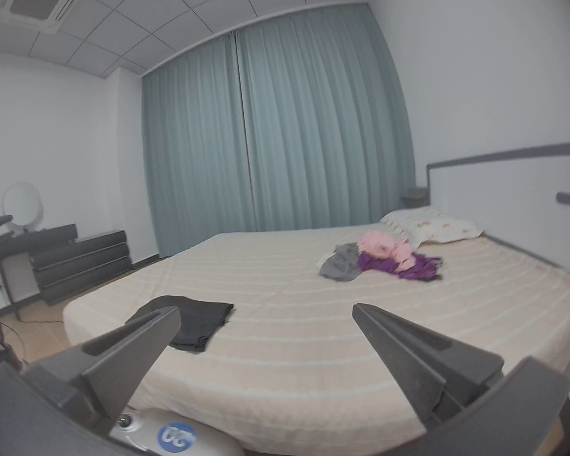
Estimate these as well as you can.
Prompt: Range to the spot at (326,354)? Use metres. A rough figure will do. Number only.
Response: 0.38

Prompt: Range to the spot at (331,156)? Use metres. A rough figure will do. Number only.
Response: 1.78

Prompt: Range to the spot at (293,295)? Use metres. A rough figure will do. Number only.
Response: 0.65

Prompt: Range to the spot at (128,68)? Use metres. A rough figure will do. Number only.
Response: 1.59

